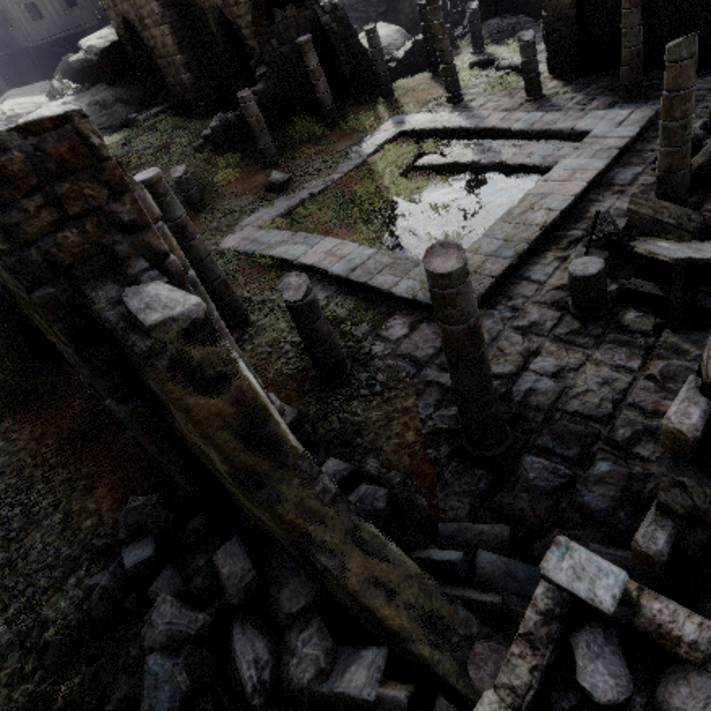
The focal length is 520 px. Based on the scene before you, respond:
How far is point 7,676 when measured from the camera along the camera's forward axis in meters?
6.95

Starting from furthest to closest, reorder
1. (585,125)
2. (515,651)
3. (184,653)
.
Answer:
(585,125) > (184,653) > (515,651)

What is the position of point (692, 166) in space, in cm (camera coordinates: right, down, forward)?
(747, -420, 1101)

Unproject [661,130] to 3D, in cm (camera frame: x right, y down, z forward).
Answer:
(584, -430, 948)

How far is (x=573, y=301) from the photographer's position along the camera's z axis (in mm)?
9080

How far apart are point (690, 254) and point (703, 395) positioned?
5.68m

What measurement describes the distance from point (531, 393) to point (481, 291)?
2.77 meters

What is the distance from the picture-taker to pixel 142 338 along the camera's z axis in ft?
15.6

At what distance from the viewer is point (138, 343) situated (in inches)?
186

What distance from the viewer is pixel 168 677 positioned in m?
5.67

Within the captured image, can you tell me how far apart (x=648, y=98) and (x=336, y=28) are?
13456mm

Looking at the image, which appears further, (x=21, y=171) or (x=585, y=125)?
(x=585, y=125)

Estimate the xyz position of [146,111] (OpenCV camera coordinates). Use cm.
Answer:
(-1054, -1249, 2643)

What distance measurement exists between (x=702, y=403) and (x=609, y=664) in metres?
1.78

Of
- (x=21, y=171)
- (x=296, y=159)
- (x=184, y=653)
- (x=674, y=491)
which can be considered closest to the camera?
(x=674, y=491)

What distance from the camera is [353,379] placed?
9.80 m

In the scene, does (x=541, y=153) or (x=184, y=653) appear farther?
(x=541, y=153)

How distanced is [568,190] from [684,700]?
438 inches

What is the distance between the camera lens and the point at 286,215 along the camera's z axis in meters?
16.7

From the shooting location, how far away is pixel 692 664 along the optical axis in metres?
2.88

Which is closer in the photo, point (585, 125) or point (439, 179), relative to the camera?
point (585, 125)

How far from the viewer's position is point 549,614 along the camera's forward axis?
3.33 meters

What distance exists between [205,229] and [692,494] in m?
16.1
